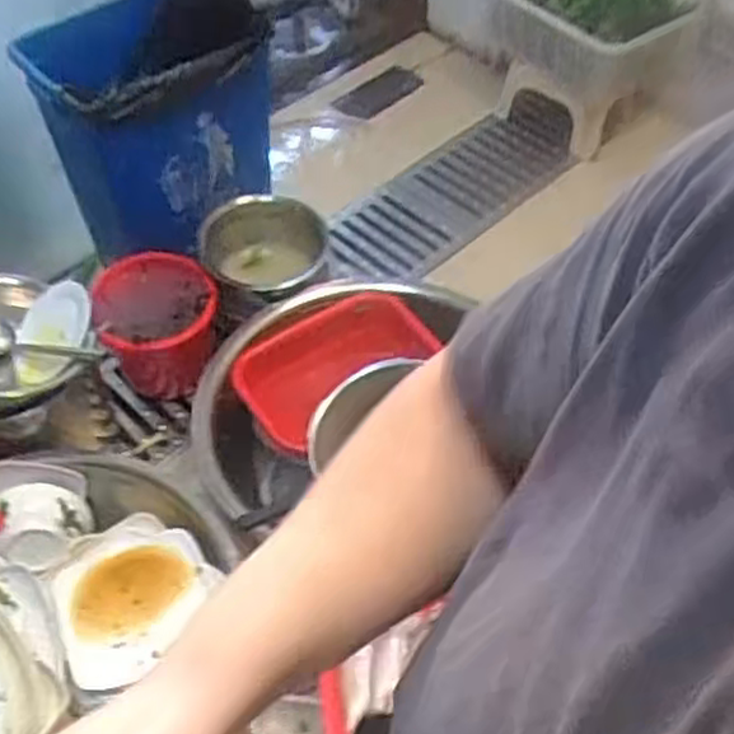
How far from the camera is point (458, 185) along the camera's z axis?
2.053 meters

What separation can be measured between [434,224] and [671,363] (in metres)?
1.837

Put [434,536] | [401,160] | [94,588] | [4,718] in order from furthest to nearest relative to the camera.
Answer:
[401,160] → [94,588] → [4,718] → [434,536]

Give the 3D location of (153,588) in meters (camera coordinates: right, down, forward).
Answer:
(-0.335, 0.347, 1.395)

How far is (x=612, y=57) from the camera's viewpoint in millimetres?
2314

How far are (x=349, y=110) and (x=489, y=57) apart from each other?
52.6cm

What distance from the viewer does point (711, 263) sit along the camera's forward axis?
270 millimetres

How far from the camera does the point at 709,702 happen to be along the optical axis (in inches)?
9.59

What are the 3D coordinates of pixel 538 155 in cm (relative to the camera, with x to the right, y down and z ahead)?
(41.9, -51.5, 220.6)

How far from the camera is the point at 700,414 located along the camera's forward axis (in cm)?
26.7

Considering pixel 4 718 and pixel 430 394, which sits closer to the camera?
pixel 430 394

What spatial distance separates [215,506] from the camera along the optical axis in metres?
1.445

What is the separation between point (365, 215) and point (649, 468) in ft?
5.920

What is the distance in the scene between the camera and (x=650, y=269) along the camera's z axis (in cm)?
29.1

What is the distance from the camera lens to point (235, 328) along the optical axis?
1.781 metres

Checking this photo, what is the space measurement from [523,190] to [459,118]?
0.631m

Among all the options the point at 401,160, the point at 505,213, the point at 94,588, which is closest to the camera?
the point at 94,588

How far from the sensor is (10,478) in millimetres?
1476

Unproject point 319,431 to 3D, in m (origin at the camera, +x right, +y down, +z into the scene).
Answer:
(-0.082, 0.112, 1.550)

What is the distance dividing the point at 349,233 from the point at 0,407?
92.7cm

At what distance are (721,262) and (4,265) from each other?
2.071 m

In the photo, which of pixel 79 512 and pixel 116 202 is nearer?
pixel 79 512

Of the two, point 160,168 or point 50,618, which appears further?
point 160,168
